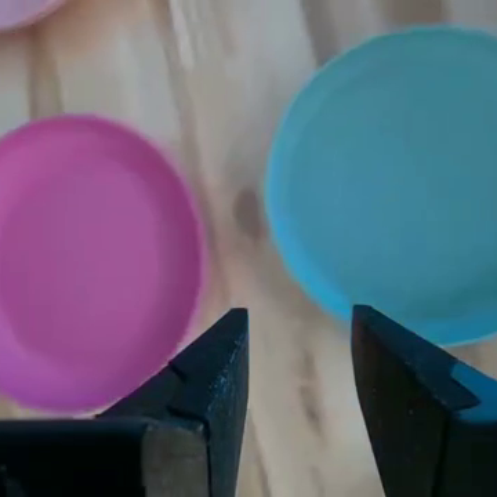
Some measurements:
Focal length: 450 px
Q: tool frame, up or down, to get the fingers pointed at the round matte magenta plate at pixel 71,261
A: down
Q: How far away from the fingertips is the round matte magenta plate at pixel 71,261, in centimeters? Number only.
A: 25.4
